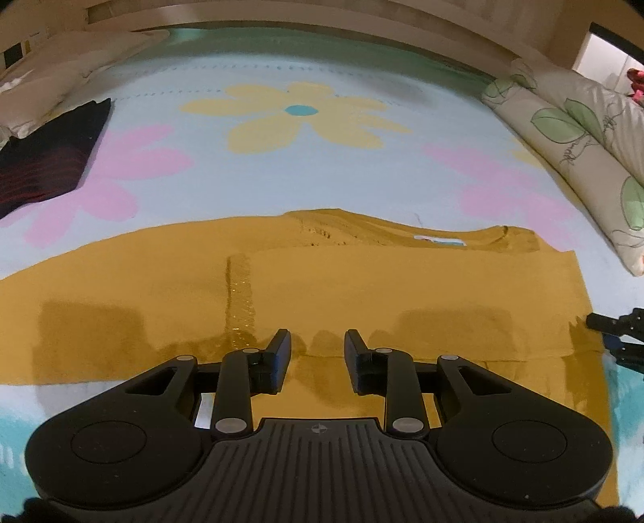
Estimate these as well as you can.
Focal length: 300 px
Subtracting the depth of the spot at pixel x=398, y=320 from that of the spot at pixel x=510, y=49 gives 45.9 centimetres.
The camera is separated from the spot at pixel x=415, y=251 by 24.4 centimetres.
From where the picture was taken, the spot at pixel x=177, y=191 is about 25.3 centimetres away.
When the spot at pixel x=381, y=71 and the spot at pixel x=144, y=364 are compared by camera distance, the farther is the spot at pixel x=381, y=71.
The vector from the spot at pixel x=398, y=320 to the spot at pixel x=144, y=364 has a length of 17.2 centimetres.
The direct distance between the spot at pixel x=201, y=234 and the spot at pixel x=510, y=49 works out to 113.9 centimetres.
